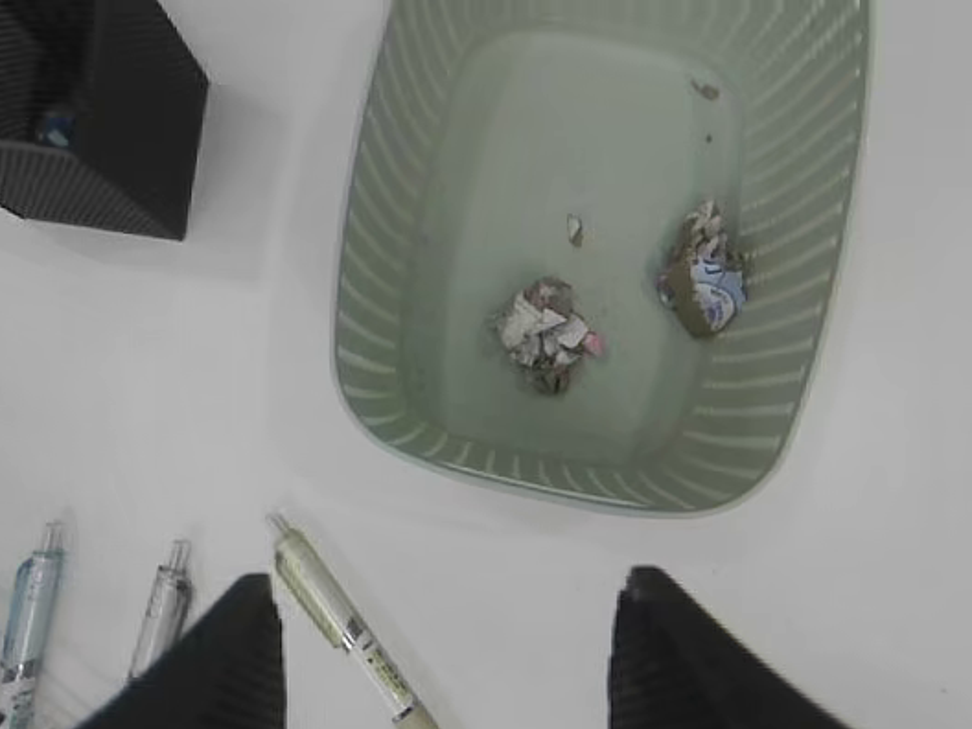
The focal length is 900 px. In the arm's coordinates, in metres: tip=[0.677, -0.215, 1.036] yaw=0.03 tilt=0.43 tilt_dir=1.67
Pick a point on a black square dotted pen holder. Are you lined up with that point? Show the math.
Black square dotted pen holder: at (56, 105)
Going straight down, the gripper lands at: (450, 473)
Gap right in the image ≈ -0.163 m
Gap up in the image ≈ 0.154 m
Image right, in the arm's axes = (cos(yaw), sin(yaw)) = (cos(0.03), sin(0.03)) = (1.000, 0.030)
Image up, in the arm's axes = (-sin(yaw), cos(yaw)) = (-0.030, 1.000)
Move = gap right × image right + gap up × image up = -0.163 × (1.000, 0.030) + 0.154 × (-0.030, 1.000) = (-0.168, 0.149) m
Target = tip + move = (0.677, -0.215) + (-0.168, 0.149) = (0.509, -0.066) m
Length of the move = √((-0.168)² + 0.149²) = 0.225 m
Lined up (within 0.02 m)? 0.225 ≥ 0.02, so no
